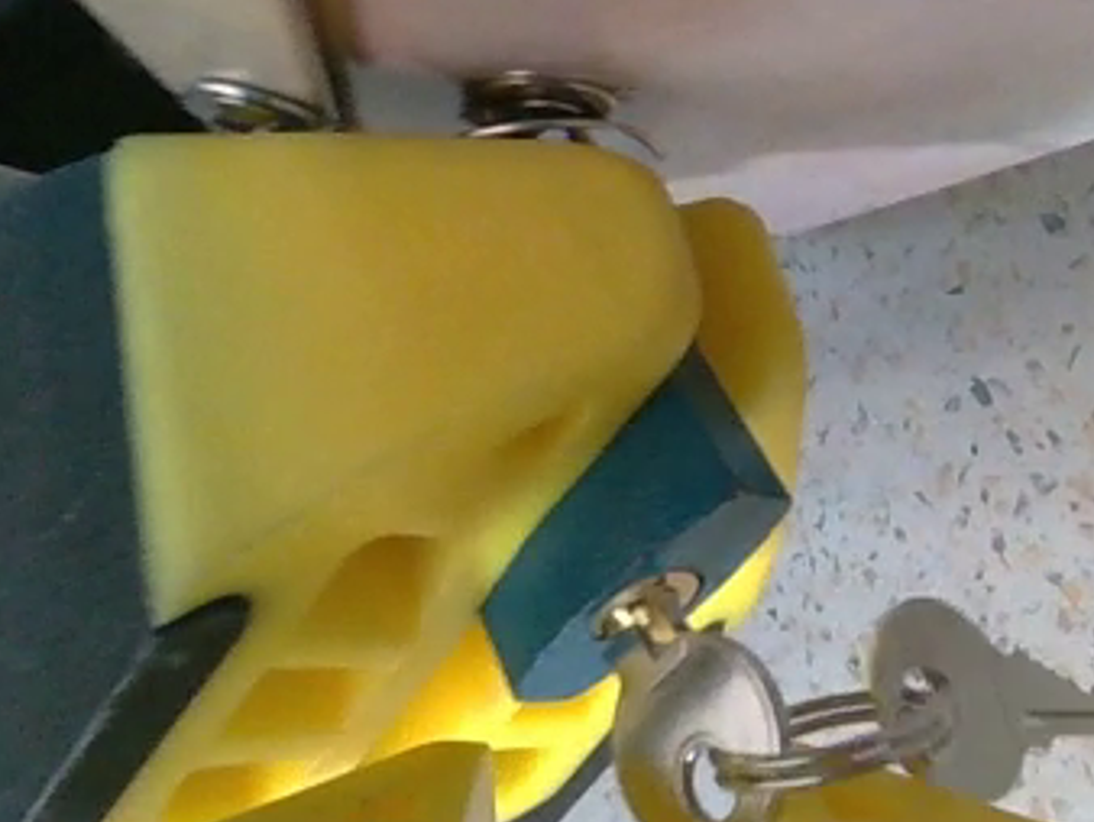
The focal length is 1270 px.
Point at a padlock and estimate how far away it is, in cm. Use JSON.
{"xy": [639, 487], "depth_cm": 8.4}
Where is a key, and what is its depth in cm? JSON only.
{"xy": [687, 733], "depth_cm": 8.4}
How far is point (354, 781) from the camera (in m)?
0.084
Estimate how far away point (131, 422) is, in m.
0.080
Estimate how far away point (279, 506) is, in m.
0.075
